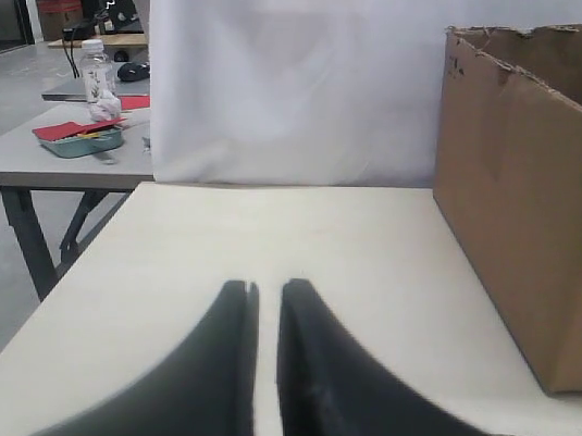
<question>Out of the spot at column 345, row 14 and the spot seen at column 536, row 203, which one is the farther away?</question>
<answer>The spot at column 345, row 14.</answer>
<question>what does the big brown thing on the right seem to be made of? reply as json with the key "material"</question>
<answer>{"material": "cardboard"}</answer>
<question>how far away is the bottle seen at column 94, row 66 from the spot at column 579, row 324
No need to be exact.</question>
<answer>46 in.</answer>
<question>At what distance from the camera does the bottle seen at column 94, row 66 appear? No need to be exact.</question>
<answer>49 in.</answer>
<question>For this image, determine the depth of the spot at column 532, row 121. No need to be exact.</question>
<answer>16 in.</answer>
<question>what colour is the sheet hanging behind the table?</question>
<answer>it's white.</answer>
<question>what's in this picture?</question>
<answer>a mostly empty pale tabletop with a brown box on the right, a white sheet hanging behind it, and another table at the back left with a bottle and some other items on it.</answer>
